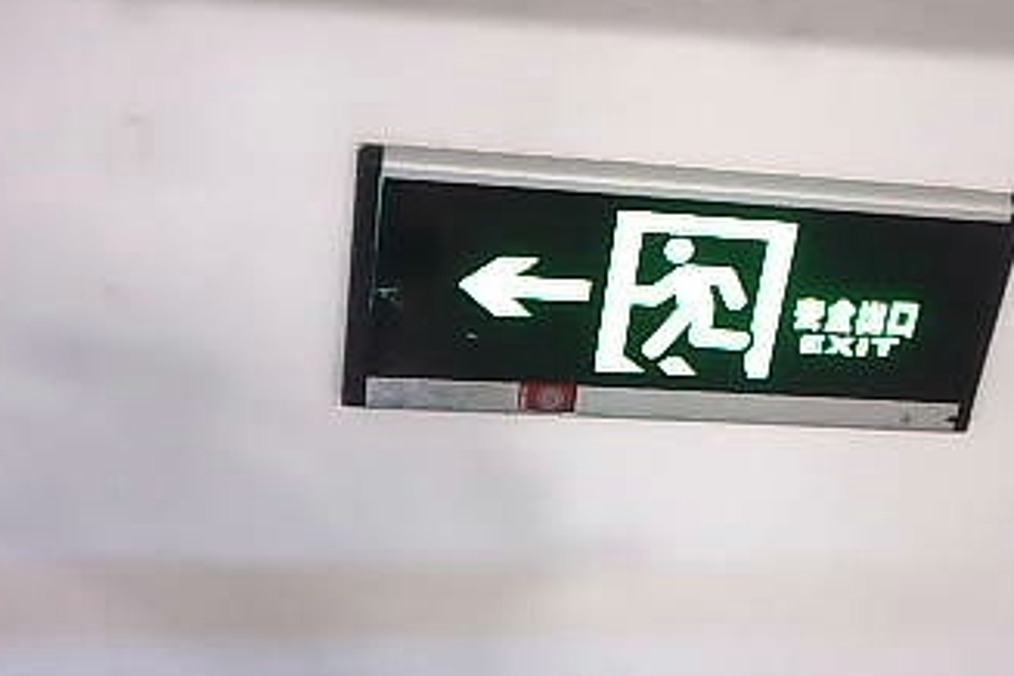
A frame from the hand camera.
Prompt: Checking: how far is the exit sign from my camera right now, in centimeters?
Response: The depth of the exit sign is 79.4 centimetres.

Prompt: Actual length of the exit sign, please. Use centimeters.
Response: Along its longest axis, the exit sign measures 38.3 centimetres.

